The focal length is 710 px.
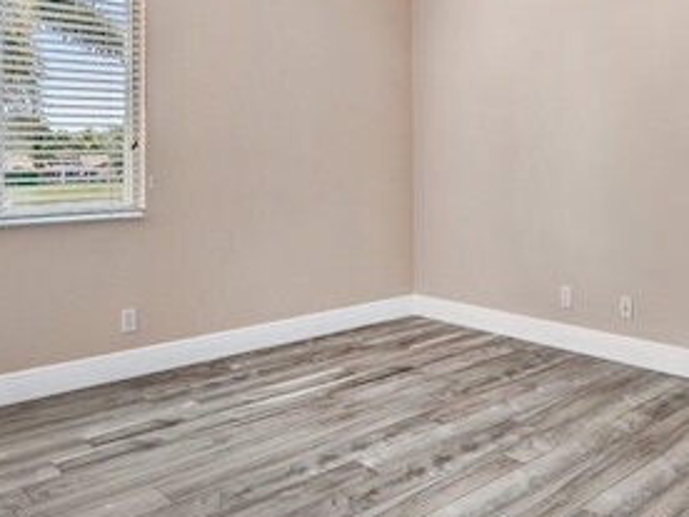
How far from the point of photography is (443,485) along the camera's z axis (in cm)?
272

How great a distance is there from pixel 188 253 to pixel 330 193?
3.28 ft

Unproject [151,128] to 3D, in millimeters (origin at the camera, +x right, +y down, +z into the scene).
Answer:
(-1024, -743, 4232)

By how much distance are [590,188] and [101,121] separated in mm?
2726

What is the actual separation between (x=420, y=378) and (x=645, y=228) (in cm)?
149

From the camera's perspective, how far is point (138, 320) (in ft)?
14.2

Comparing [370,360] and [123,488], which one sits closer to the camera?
[123,488]

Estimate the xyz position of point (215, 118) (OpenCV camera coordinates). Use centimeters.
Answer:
(-72, -85, 443)

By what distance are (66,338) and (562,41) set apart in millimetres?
3171

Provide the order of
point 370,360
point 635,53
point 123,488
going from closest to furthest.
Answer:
point 123,488
point 635,53
point 370,360

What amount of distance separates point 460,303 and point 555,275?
2.90 feet

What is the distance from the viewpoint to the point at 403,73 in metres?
5.15

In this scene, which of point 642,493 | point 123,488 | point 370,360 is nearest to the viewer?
point 642,493

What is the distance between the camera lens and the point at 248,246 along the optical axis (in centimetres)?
464

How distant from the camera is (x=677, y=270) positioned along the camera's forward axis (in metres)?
3.60

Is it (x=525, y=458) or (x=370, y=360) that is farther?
(x=370, y=360)

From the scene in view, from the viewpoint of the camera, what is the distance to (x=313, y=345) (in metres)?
4.74

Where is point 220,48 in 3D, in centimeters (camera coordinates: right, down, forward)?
(-70, -126, 438)

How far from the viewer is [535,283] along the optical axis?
4.46 metres

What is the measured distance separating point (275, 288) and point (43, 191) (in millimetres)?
1422

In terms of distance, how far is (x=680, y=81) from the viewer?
345 cm

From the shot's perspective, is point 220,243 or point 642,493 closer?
point 642,493

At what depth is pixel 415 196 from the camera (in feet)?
17.4
